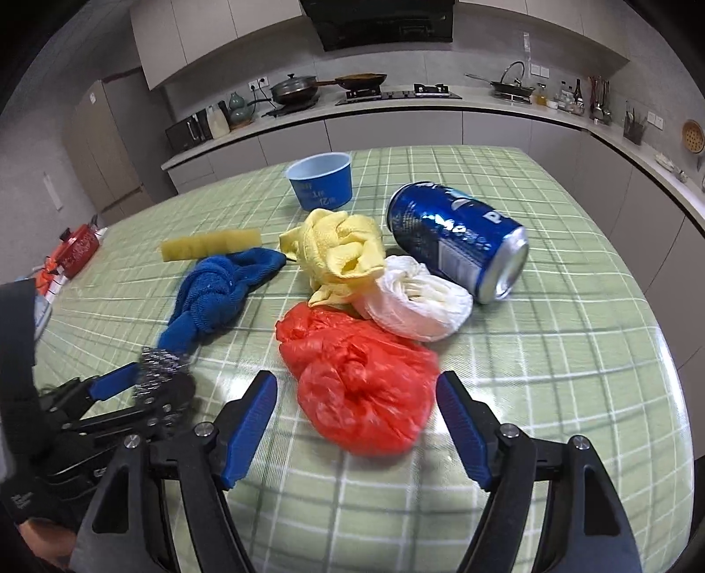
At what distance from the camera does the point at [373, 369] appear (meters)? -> 0.12
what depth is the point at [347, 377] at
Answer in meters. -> 0.12
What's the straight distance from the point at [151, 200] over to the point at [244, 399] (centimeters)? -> 231
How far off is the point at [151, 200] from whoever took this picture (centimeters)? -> 157
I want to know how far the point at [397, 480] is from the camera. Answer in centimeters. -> 12
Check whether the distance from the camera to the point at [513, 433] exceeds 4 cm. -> yes
